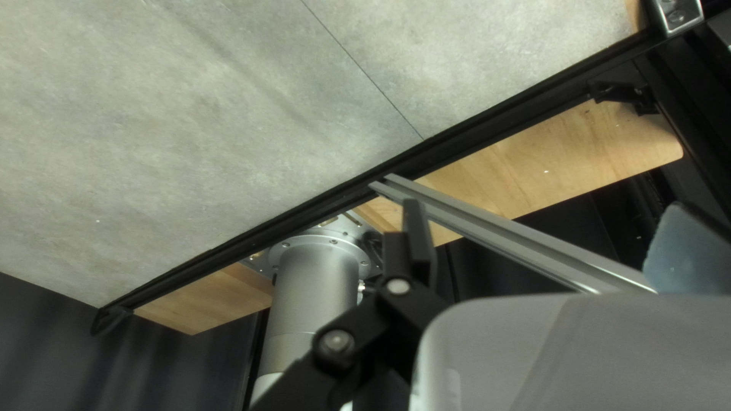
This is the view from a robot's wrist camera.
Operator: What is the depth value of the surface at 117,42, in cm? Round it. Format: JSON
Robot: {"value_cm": 29}
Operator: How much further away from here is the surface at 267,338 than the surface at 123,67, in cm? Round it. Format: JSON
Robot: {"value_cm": 11}
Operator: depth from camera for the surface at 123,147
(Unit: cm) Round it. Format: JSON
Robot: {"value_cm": 38}
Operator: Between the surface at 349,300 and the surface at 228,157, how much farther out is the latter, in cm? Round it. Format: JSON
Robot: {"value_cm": 27}
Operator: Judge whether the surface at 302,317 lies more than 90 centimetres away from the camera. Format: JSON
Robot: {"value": false}
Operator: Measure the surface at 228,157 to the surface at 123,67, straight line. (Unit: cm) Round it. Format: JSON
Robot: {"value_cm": 11}
